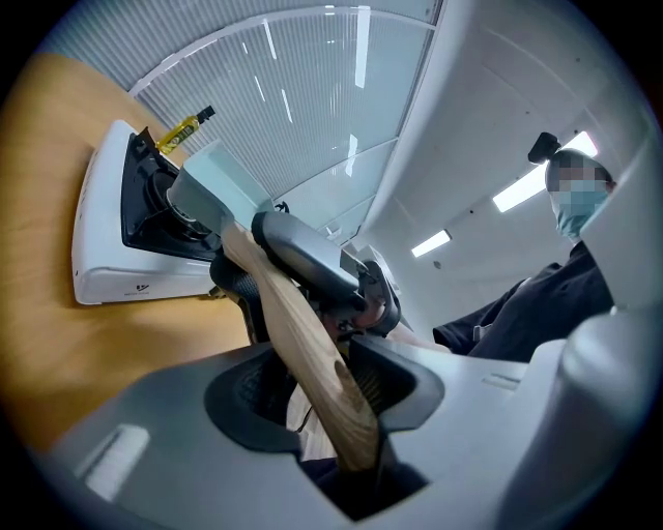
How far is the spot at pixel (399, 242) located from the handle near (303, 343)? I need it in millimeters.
Roughly 4082 millimeters.

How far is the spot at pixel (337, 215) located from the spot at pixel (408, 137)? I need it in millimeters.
Roughly 1430 millimeters.

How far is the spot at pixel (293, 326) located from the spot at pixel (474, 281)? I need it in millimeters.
Roughly 3893 millimeters.

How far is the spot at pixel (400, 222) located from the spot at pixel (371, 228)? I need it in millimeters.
Roughly 1002 millimeters.

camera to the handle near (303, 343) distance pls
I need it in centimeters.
Roughly 6.5 centimeters.

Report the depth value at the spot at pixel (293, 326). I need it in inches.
Roughly 2.7 inches.

